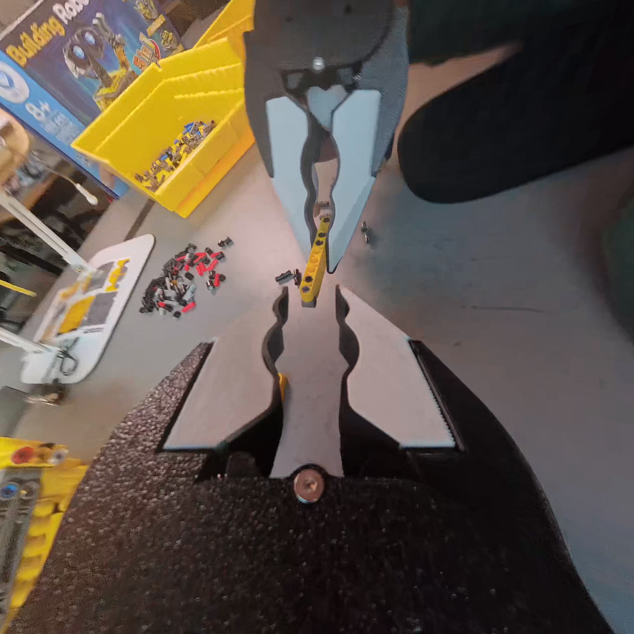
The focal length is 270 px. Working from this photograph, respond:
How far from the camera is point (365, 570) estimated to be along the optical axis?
0.04m

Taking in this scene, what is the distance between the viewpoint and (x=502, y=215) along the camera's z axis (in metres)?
0.19

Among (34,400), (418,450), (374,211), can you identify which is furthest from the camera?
(34,400)

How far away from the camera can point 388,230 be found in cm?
22.4

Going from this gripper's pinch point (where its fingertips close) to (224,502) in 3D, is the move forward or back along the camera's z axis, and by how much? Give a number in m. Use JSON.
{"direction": "back", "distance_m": 0.103}

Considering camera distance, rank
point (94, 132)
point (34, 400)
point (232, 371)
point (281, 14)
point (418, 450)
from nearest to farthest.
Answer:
point (418, 450) → point (232, 371) → point (281, 14) → point (34, 400) → point (94, 132)

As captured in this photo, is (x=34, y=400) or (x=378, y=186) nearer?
(x=378, y=186)

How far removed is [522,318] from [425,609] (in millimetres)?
161

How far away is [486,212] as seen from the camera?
19.3cm

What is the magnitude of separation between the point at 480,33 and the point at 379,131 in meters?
0.17

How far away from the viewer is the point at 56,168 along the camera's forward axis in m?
1.33

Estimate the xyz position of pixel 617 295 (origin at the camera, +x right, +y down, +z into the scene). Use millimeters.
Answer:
(156, -11, 138)

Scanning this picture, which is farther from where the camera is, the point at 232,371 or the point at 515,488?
the point at 232,371

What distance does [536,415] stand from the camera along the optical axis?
13.3 cm

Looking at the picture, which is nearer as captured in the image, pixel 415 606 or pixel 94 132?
pixel 415 606

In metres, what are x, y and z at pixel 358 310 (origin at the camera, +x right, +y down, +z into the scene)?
(0.018, -0.003, 0.113)

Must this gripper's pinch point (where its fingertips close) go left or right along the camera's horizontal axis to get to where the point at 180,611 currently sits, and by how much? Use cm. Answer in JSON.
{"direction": "left", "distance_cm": 2.0}

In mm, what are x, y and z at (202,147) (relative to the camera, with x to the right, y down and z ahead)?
(-147, -217, 341)

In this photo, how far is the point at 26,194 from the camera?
4.217ft

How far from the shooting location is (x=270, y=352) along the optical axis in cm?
9.5

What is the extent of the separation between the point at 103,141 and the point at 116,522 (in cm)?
66.5

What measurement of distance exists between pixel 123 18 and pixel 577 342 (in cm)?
76.5

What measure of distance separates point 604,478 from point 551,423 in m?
0.03

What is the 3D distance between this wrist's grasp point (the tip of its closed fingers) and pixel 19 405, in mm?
438

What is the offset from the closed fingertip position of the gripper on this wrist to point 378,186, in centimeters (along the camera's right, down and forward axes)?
(5.8, -10.9, 9.8)

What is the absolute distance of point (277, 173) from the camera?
0.547 ft

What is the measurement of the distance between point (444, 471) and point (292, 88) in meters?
0.19
